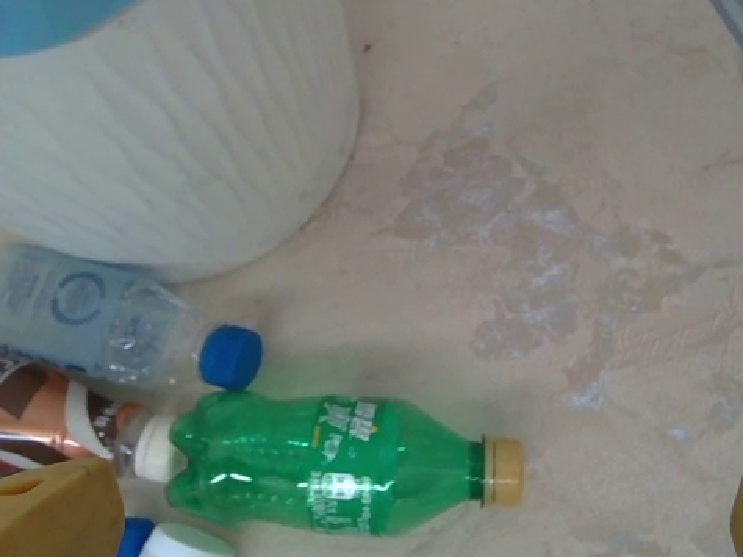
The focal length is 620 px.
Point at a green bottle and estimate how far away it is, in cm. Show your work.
Position in the image: (332, 468)
Edges: (183, 455), (483, 473)
Apparent size = √((483 − 183)² + (473 − 455)²) = 301 px
Real size ≈ 13.8 cm
Distance = focal length × real size / apparent size = 620 × 13.8 / 301 = 28.4 cm
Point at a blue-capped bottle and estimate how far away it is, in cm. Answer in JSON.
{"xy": [82, 312], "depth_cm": 30.3}
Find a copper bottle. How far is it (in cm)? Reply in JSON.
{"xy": [3, 421], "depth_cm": 29.2}
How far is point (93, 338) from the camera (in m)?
0.299
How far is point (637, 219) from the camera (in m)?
0.349
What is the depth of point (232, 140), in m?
0.258
